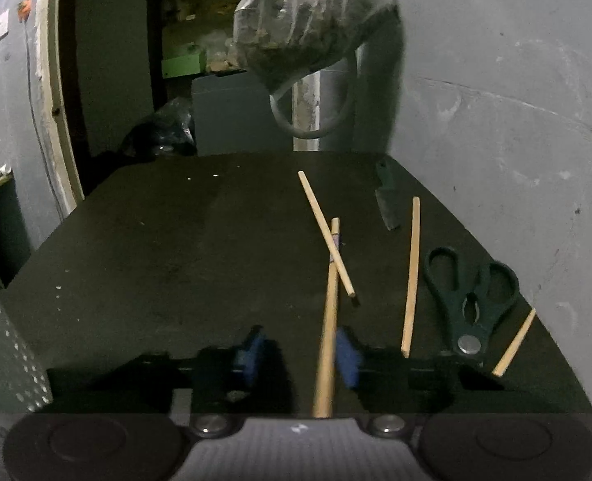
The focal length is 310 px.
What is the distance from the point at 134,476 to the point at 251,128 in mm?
1142

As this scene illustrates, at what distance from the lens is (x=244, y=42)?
14.58 inches

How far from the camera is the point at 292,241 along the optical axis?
0.266 meters

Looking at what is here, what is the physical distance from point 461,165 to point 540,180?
118mm

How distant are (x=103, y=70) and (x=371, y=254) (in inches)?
81.35

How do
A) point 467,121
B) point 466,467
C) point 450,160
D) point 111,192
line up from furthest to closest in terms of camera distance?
point 111,192 → point 450,160 → point 467,121 → point 466,467

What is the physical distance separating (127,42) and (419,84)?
1915 mm

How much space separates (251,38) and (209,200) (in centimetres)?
24.7

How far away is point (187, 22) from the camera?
147.7 centimetres

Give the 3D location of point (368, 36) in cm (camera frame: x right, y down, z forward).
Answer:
(11.4, -33.1, 40.1)

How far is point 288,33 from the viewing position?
354 mm

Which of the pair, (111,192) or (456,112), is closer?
(456,112)

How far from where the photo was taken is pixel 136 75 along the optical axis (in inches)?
60.07

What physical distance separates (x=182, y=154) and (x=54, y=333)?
153.9 centimetres

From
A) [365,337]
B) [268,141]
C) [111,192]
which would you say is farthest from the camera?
[268,141]

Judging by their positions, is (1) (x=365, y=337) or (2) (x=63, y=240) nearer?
(1) (x=365, y=337)

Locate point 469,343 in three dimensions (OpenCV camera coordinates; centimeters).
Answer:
(10.2, 5.8, 15.0)

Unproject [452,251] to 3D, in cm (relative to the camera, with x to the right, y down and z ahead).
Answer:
(13.6, 0.8, 24.0)

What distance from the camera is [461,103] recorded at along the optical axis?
0.270 meters

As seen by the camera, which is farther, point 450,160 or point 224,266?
point 450,160

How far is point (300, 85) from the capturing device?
0.673 m

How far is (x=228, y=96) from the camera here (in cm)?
99.2

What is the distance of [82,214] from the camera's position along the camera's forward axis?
335 millimetres
